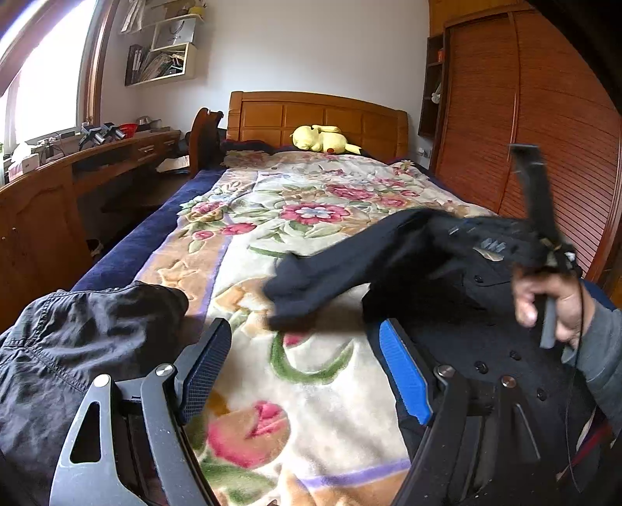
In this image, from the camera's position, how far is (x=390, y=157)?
1.690m

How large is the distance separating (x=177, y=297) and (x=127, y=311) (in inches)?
3.00

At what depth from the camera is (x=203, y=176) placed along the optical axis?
87.9cm

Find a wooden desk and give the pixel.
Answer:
(58, 187)

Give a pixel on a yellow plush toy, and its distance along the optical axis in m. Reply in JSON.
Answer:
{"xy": [321, 139], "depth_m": 1.424}

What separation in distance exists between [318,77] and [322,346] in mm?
1878

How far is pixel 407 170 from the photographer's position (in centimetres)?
146.5

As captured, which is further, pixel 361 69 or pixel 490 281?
pixel 361 69

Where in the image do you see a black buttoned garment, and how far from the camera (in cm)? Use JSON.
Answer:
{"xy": [467, 311], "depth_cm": 34.1}

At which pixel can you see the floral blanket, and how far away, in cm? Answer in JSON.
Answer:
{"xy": [303, 241], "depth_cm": 51.5}

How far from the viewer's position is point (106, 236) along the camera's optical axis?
3.068 feet

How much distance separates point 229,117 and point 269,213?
1.298 meters

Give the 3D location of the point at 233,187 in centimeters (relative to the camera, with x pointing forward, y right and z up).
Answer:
(82.1, -25.7, 26.8)

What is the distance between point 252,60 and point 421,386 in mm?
2001

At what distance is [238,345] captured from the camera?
270mm

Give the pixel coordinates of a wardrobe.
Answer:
(544, 117)

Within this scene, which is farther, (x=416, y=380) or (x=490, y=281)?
(x=490, y=281)

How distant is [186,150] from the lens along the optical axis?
134.2 centimetres

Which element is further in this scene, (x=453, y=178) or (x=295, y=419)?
(x=453, y=178)

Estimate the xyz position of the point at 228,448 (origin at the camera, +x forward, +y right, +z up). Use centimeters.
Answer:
(15.6, -6.6, -16.2)

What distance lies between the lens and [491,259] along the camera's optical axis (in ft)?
1.669

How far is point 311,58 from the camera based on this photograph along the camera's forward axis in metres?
1.329
